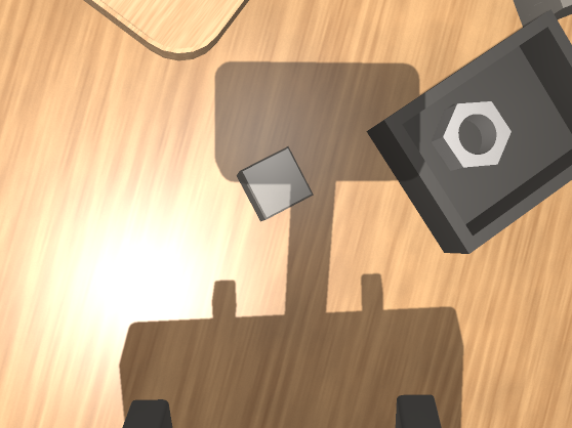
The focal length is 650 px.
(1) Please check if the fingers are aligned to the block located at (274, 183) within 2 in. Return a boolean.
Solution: true
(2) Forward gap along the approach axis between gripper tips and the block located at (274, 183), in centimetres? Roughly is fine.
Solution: 21
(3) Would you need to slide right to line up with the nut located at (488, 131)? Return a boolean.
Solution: true
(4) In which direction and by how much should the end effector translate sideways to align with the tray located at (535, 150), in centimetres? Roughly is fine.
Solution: 15 to the right
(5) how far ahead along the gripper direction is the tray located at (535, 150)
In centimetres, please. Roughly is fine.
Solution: 28
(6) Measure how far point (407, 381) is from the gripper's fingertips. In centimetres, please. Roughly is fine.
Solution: 26
